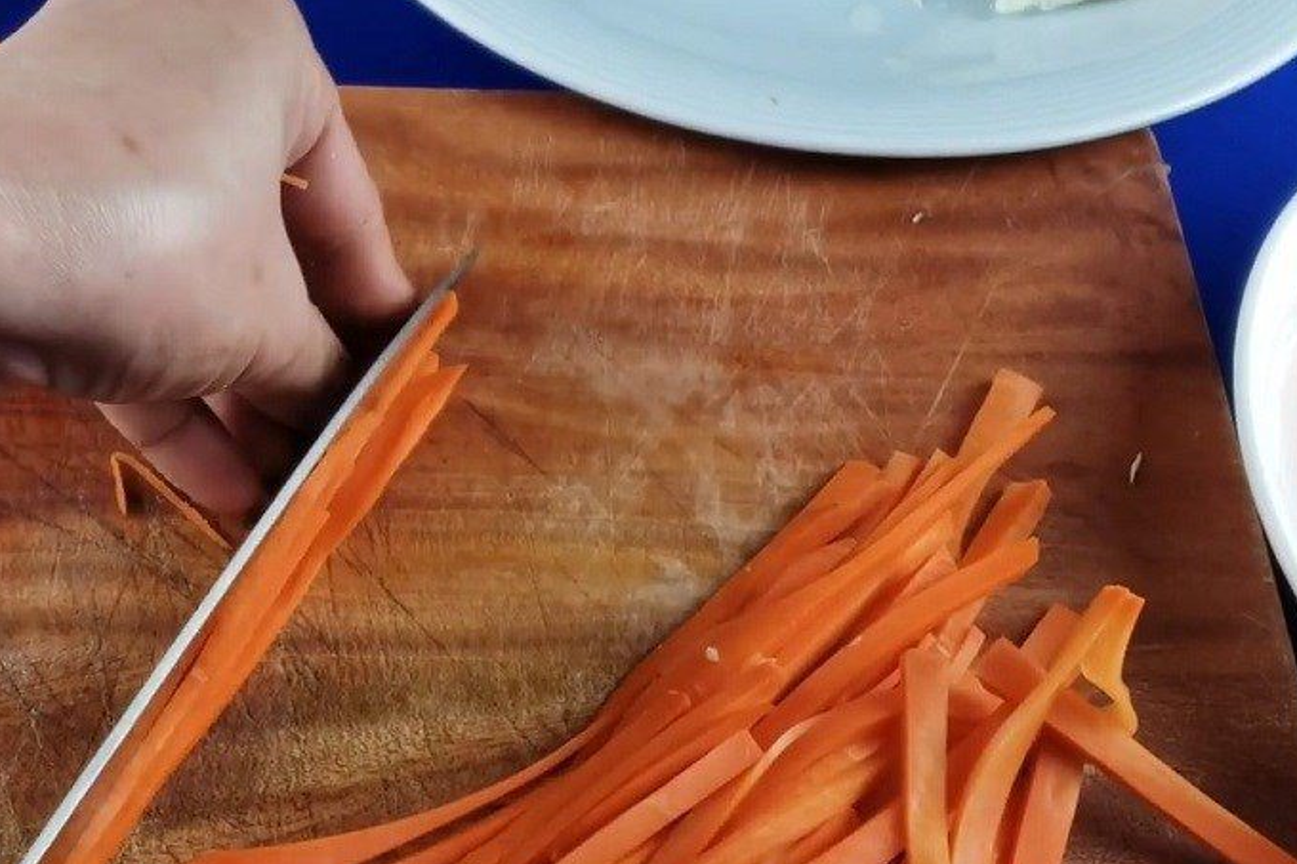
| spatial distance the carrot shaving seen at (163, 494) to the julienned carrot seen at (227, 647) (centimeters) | 4.5 |
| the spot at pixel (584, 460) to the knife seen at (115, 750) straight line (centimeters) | 11.6 |
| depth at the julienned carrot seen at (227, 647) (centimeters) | 40.7 |
